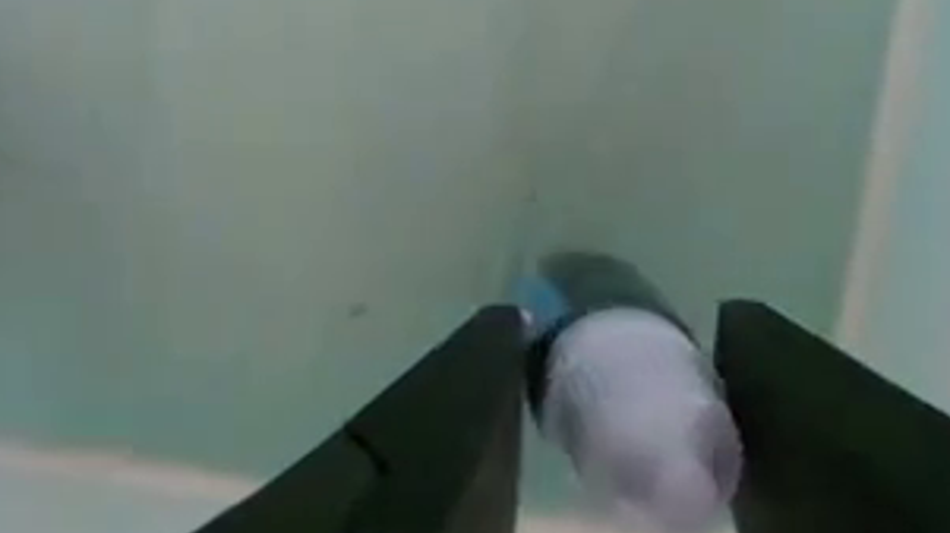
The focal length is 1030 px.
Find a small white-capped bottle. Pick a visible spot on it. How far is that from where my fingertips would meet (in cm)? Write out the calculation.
Where the fingertips would meet: pixel (589, 353), depth: about 11.0 cm
Small white-capped bottle: pixel (623, 380), depth: about 9.1 cm
Ahead = object depth - fingertip depth = 9.1 - 11.0 = -1.9 cm
Right of the fingertips: about 0.1 cm
Down from the fingertips: about -0.1 cm
Total distance = sqrt(ahead^2 + right^2 + down^2) = sqrt((-1.9)^2 + 0.1^2 + (-0.1)^2) = 1.9 cm
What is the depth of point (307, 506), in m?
0.063
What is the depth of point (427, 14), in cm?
13.7
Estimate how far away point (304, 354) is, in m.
0.140
